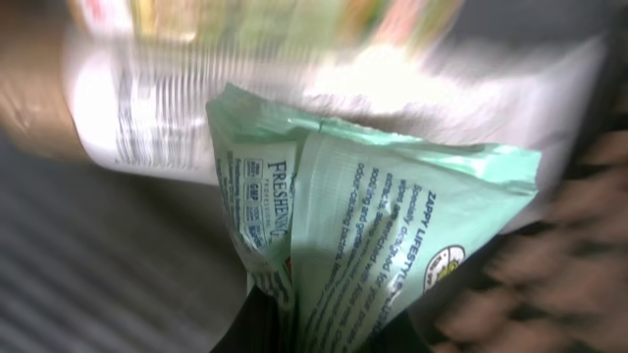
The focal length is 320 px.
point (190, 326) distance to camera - 16.3 centimetres
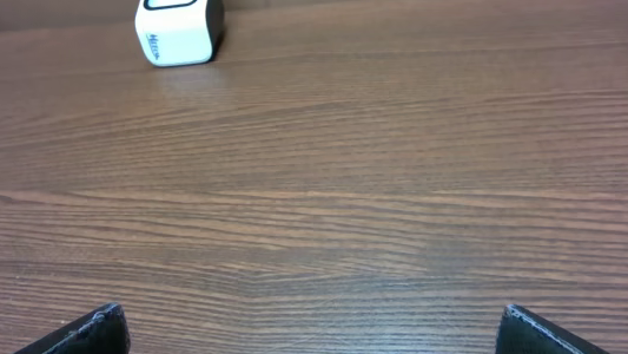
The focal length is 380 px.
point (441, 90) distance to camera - 37.8 centimetres
